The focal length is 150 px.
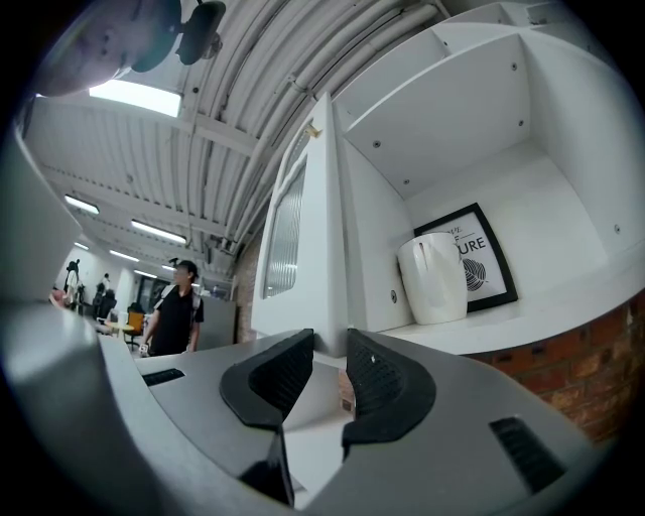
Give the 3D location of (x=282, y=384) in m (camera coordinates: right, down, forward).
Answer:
(-0.025, 0.071, 0.067)

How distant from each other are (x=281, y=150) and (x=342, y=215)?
1.267 meters

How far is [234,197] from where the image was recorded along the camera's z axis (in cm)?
196.4

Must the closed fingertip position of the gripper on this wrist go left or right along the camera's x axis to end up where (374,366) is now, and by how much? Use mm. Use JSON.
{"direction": "right", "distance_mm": 33}

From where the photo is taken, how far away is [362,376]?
8.0 cm

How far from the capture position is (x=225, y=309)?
177.5 centimetres

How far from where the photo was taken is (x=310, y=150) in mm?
206

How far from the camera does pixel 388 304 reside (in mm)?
148

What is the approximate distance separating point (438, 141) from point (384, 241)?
24.7 centimetres

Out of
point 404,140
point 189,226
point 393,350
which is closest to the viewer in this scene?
point 393,350

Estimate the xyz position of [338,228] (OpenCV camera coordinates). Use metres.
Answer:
(0.010, -0.024, 0.136)

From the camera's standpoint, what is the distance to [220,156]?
1.378 meters

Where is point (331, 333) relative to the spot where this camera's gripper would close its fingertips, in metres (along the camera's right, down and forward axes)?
(0.010, 0.006, 0.001)

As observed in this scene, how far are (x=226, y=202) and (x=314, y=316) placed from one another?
261.8 centimetres

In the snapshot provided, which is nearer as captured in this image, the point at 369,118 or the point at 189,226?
the point at 369,118

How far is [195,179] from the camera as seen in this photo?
1.577 meters

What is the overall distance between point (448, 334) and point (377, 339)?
0.211ft

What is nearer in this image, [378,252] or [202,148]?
[378,252]

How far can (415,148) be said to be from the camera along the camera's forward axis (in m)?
0.237

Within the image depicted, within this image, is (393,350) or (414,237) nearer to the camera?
(393,350)

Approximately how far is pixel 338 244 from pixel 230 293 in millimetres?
2918

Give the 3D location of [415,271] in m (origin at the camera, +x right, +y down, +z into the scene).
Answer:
(0.092, 0.017, 0.145)

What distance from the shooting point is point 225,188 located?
71.31 inches

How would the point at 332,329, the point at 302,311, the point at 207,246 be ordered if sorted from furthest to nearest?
1. the point at 207,246
2. the point at 302,311
3. the point at 332,329

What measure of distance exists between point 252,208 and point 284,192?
1.616 metres

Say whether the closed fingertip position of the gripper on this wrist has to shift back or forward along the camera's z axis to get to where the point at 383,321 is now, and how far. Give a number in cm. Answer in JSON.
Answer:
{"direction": "forward", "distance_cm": 3.3}

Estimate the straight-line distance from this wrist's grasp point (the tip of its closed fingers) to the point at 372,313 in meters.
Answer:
0.056
